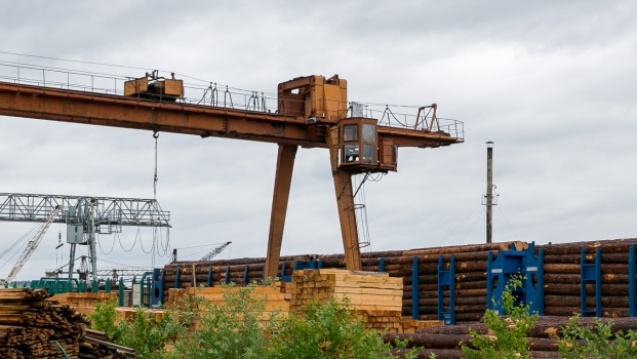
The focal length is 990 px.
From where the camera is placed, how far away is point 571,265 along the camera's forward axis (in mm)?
20333

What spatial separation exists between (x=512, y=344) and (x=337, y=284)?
791 centimetres

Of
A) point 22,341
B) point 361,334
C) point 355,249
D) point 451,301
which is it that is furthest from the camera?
point 355,249

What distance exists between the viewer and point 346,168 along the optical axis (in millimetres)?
27575

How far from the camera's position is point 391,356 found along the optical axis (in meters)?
10.7

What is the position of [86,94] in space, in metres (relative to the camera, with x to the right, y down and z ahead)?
(-5.87, -2.17, 24.97)

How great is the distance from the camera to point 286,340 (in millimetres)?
11592

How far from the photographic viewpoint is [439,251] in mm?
25628

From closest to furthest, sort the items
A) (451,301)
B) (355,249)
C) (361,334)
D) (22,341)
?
(22,341), (361,334), (451,301), (355,249)

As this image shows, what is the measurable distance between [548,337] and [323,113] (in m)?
16.0

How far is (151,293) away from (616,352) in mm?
26313

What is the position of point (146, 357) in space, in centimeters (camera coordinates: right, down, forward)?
(-231, 240, 1313)

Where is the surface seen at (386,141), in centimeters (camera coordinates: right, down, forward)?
(184, -105, 2870)

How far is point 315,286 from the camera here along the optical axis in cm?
1787

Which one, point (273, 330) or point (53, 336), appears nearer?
point (53, 336)

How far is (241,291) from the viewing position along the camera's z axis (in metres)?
13.6

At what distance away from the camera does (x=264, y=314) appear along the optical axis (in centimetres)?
1697

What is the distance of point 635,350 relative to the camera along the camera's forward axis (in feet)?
29.0

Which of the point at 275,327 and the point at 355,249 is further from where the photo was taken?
the point at 355,249

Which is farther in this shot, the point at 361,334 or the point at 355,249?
the point at 355,249

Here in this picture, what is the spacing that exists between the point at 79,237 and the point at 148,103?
34844 millimetres

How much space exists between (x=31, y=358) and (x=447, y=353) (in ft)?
18.8

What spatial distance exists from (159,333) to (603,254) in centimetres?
956
